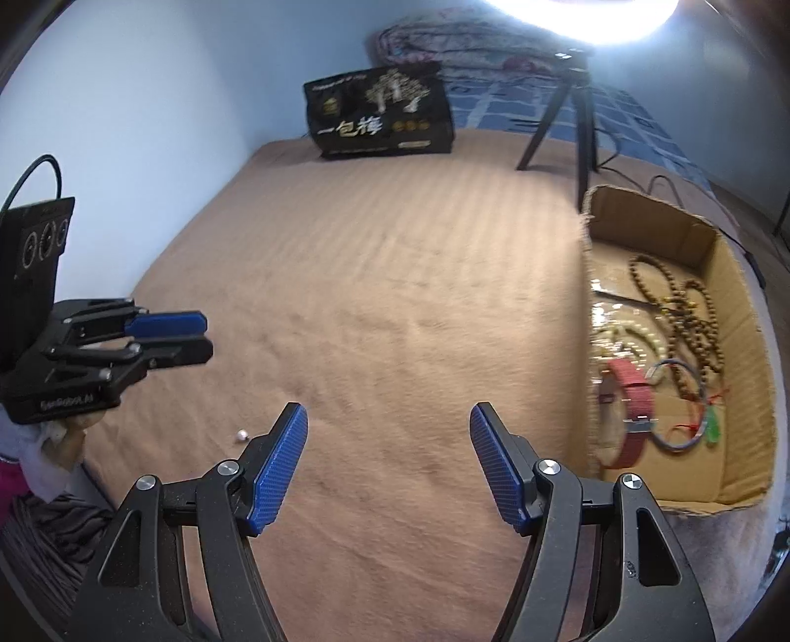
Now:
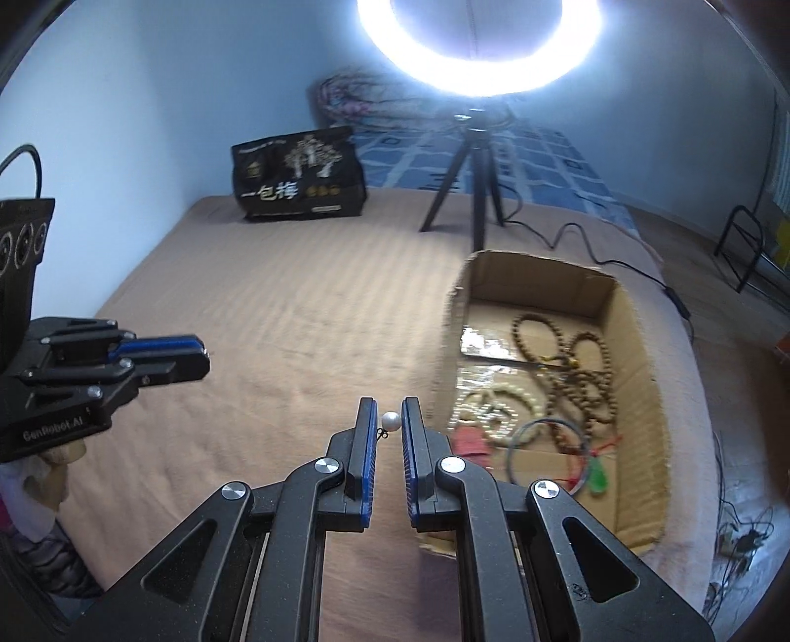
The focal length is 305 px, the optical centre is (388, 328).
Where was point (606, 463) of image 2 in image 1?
[718, 414]
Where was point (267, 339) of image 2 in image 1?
[369, 269]
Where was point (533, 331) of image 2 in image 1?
[648, 273]
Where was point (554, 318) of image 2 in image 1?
[664, 263]
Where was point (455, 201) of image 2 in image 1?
[549, 143]
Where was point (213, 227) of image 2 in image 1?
[283, 168]
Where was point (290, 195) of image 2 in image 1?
[373, 131]
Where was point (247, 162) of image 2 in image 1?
[323, 99]
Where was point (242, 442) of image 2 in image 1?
[345, 383]
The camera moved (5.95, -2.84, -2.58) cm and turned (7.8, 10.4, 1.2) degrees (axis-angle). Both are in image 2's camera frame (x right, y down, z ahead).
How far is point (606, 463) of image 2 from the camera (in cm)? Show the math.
In image 1: (718, 414)
Lens distortion: too large to triangulate
Depth ≈ 18.3 cm
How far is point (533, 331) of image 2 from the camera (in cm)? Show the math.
In image 1: (648, 273)
Lens distortion: too large to triangulate
Depth ≈ 28.1 cm
